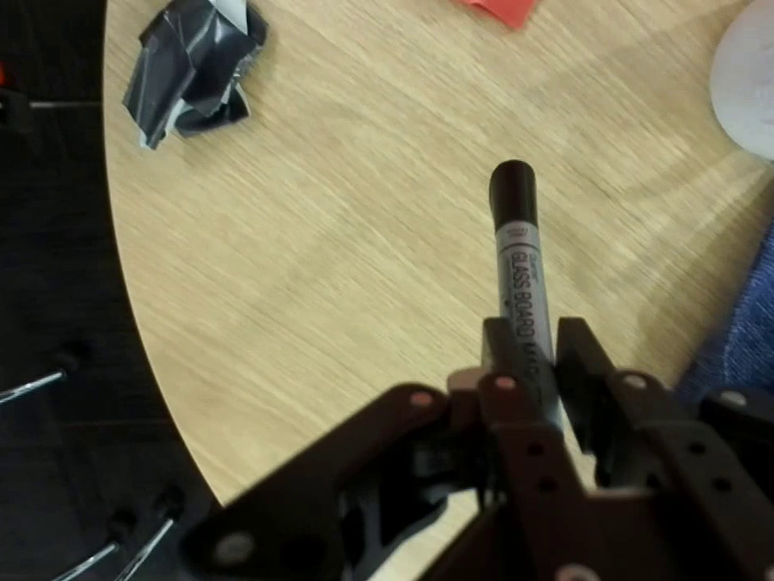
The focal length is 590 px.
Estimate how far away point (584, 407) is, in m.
0.140
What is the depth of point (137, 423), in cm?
127.0
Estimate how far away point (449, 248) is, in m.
0.348
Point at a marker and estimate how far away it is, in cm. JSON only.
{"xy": [512, 182], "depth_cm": 19.7}
